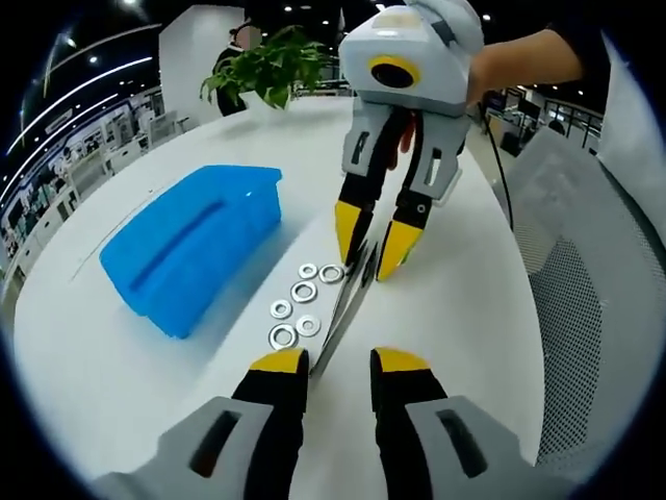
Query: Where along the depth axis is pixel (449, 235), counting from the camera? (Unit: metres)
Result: 0.203m.
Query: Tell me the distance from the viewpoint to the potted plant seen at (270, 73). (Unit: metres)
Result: 0.432m.
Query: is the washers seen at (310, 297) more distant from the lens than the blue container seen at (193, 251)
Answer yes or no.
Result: Yes.
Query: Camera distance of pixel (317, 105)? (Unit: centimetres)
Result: 92.7cm.
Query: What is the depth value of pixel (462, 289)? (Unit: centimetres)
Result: 15.6cm.
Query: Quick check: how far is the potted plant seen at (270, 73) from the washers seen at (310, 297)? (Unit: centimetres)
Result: 61.0cm.
